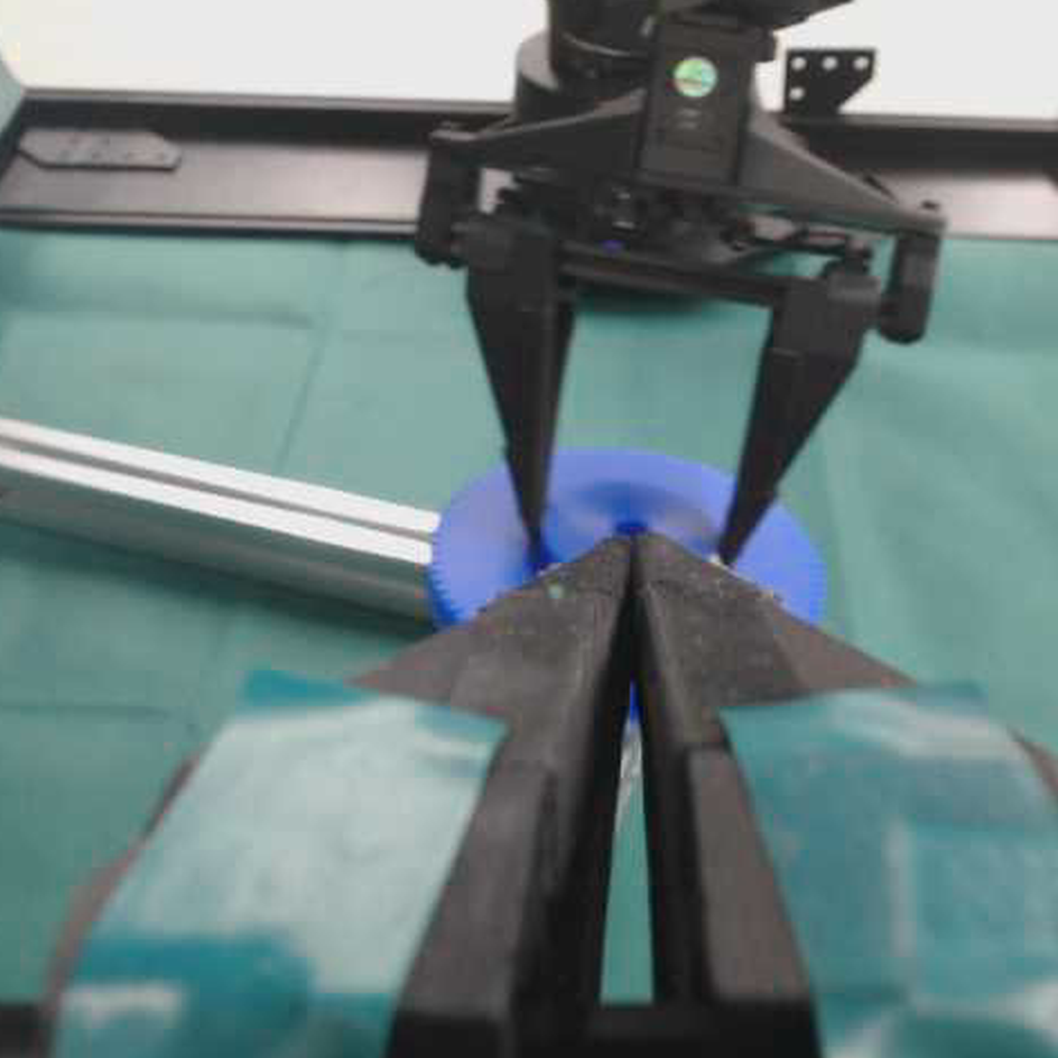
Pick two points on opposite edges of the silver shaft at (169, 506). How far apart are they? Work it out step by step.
True size: about 3.3 cm
Endpoints: (161, 554), (179, 457)
Size in pixels = sqrt((179 - 161)^2 + (554 - 457)^2) = 99 px
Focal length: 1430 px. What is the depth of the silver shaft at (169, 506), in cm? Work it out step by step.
Distance from the camera = focal length * true size / size in pixels = 1430 * 3.3 / 99 = 47.7 cm
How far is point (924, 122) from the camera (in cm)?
77.4
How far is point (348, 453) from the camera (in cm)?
54.3
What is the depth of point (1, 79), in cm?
70.9
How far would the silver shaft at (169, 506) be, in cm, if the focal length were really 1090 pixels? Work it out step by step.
Distance from the camera = focal length * true size / size in pixels = 1090 * 3.3 / 99 = 36.3 cm
